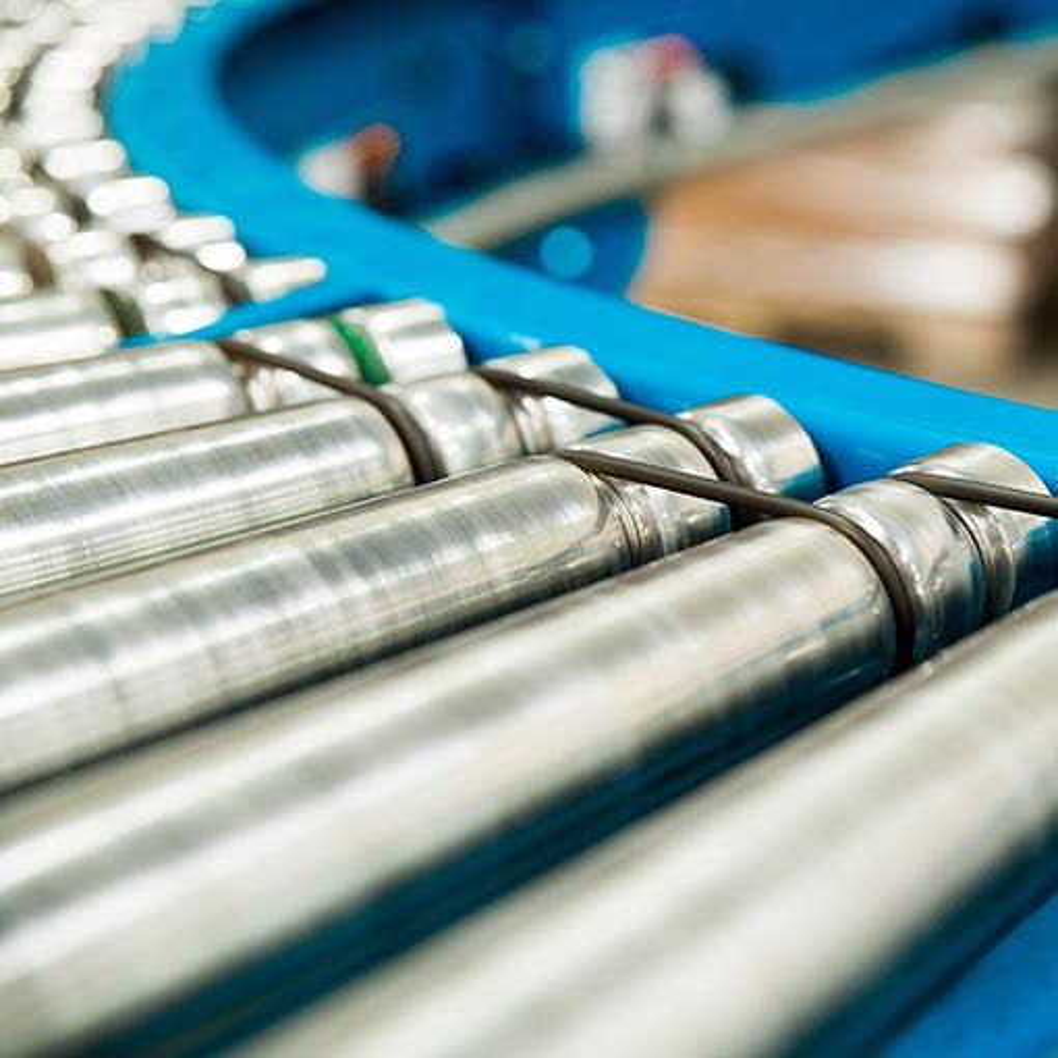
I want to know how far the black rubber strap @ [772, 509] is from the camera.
Roughly 61.1 centimetres.
